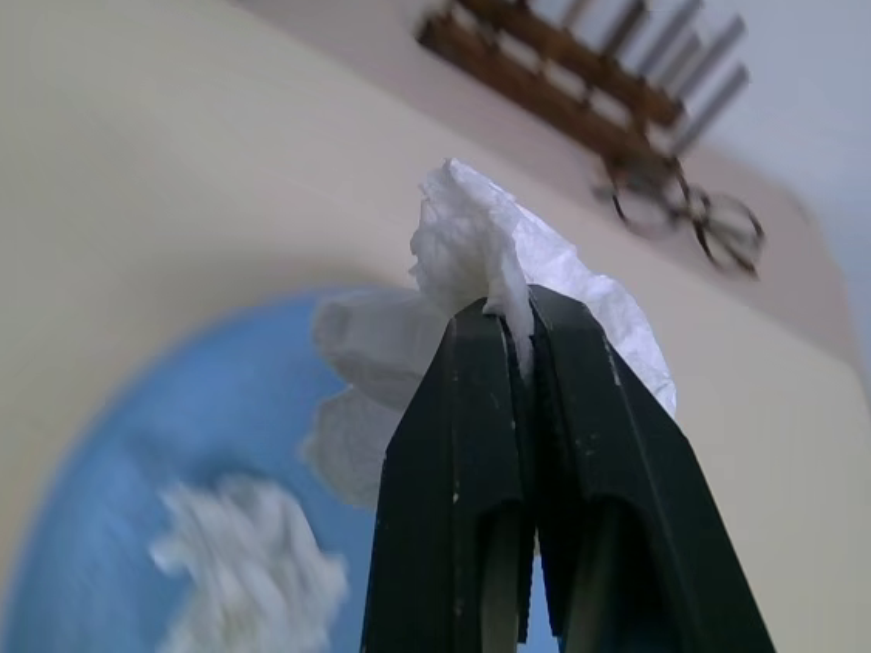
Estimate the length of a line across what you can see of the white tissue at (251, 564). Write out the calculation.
Actual size: about 5.1 cm
Edges: (157, 564), (344, 564)
Size in the image = 344 - 157 = 187 px
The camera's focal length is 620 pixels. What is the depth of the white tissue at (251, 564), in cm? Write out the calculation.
Depth = focal length * actual size / size in the image = 620 * 5.1 / 187 = 16.9 cm
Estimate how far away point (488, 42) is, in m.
0.433
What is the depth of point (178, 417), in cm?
18.0
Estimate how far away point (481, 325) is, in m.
0.077
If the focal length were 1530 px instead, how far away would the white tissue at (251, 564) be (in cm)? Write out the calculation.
Depth = focal length * actual size / size in the image = 1530 * 5.1 / 187 = 41.7 cm
